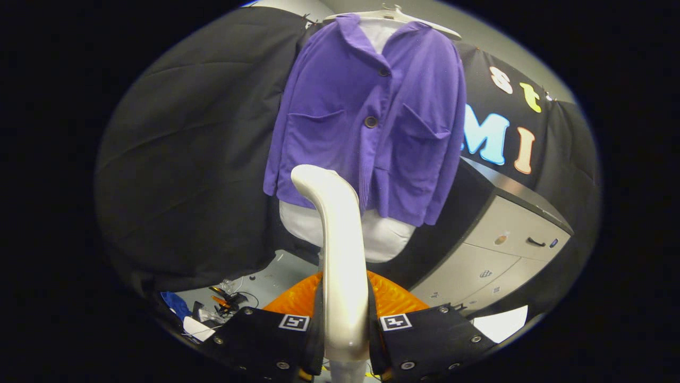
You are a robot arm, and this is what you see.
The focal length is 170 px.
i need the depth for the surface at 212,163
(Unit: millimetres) 619 millimeters
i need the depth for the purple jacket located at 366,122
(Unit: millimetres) 253 millimeters
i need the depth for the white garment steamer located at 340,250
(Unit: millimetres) 116 millimeters
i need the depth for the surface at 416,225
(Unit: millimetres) 316 millimeters
